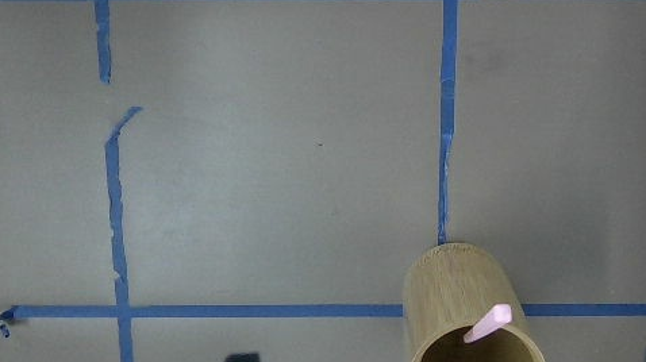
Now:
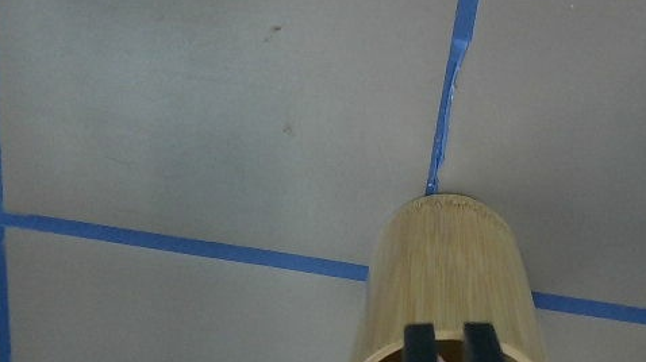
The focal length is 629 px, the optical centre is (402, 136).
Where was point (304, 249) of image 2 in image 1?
[356, 299]
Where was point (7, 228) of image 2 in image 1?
[132, 319]
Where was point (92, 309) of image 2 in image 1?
out of view
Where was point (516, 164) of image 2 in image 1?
[498, 213]
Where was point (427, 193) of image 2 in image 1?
[439, 243]
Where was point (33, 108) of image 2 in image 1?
[149, 226]
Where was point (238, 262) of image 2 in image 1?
[308, 317]
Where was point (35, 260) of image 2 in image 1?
[155, 340]
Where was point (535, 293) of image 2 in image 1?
[524, 304]
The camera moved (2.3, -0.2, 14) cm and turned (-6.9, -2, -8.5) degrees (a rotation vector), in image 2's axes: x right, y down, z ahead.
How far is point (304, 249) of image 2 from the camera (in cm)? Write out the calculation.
Match in image 1: (356, 299)
Lens distortion: small
Corrected for the turn = (356, 299) rotated by (6.9, 2, 8.5) degrees = (361, 214)
Parallax in x = 361 - 304 = 57 px
Pixels from centre = 361 - 402 = -41 px
Depth = (focal length * move right - pixels from centre * move ahead) / parallax = (629 * 2.3 - (-41) * 14) / 57 = (1446.7 - (-574)) / 57 = 2020.7 / 57 = 35.5 cm
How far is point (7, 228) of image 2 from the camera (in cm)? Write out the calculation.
Match in image 1: (132, 319)
Lens distortion: small
Corrected for the turn = (132, 319) rotated by (6.9, 2, 8.5) degrees = (146, 199)
Parallax in x = 146 - 7 = 139 px
Pixels from centre = 146 - 402 = -256 px
Depth = (focal length * move right - pixels from centre * move ahead) / parallax = (629 * 2.3 - (-256) * 14) / 139 = (1446.7 - (-3584)) / 139 = 5030.7 / 139 = 36.2 cm
